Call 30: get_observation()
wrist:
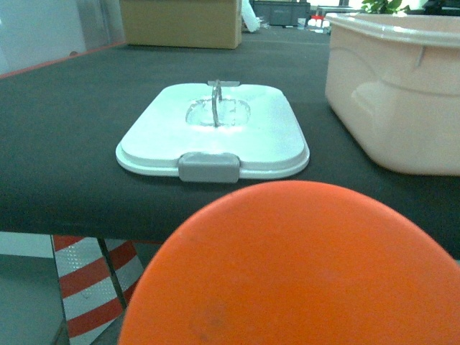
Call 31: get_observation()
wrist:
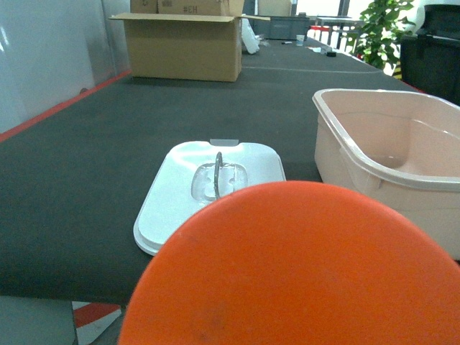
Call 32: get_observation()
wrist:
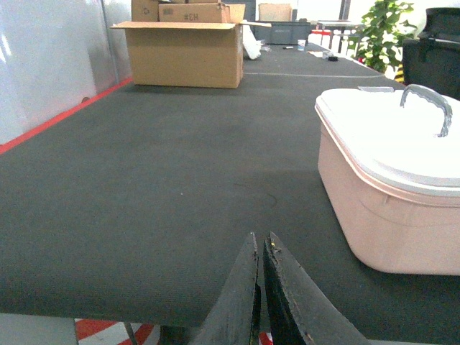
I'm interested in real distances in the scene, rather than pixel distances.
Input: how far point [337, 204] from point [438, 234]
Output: Somewhere around 149 mm.
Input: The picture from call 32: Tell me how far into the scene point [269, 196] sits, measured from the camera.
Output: The depth is 525 mm.
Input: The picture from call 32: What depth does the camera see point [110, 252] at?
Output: Around 406 mm.
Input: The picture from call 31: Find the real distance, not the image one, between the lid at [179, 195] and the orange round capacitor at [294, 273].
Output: I get 428 mm.
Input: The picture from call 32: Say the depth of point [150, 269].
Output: It's roughly 385 mm from the lens.
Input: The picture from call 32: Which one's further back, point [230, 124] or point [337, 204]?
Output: Point [230, 124] is deeper.
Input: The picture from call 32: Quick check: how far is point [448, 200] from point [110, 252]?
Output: Around 408 mm, point to point.
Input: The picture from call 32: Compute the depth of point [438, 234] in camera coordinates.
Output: The depth is 309 mm.
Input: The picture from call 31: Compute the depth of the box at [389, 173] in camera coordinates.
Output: Around 285 mm.
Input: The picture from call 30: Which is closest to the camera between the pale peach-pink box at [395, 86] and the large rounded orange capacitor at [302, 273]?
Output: I'd say the large rounded orange capacitor.
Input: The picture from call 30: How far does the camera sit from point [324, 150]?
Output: I'd say 386 mm.
